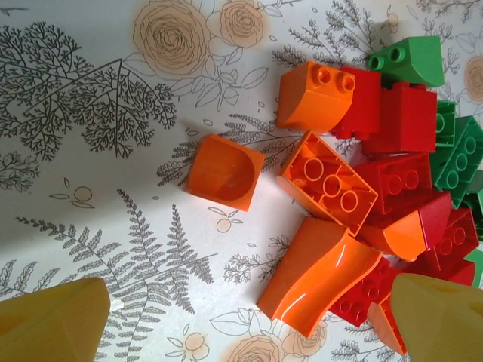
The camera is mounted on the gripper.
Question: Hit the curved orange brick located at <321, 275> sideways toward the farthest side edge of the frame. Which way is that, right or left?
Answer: left

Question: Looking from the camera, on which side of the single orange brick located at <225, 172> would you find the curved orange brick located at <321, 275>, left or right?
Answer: right

